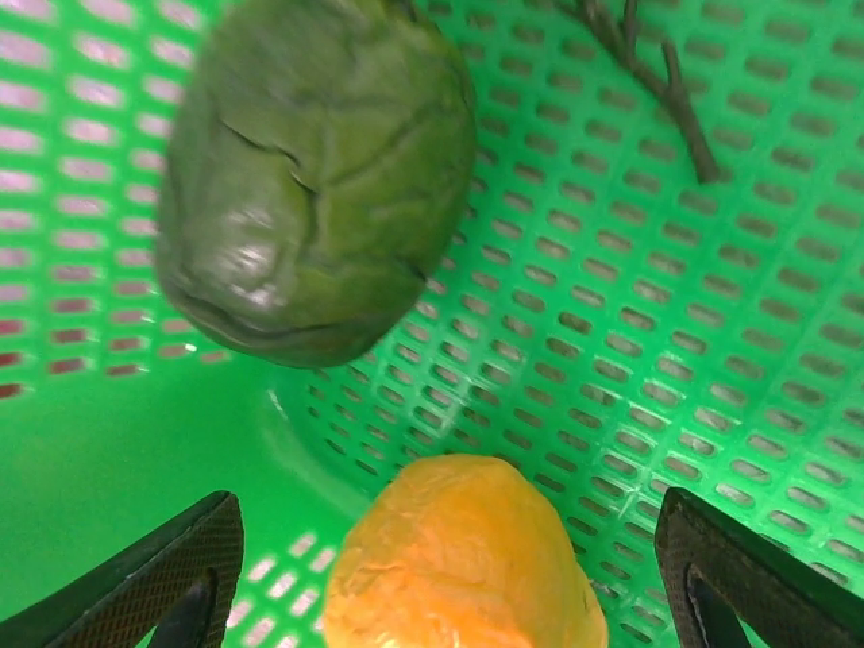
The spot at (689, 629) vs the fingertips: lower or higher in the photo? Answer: Lower
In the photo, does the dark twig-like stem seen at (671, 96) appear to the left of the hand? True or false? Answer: False
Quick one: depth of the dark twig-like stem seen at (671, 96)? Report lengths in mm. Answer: 101 millimeters
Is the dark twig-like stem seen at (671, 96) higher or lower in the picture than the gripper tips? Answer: Higher
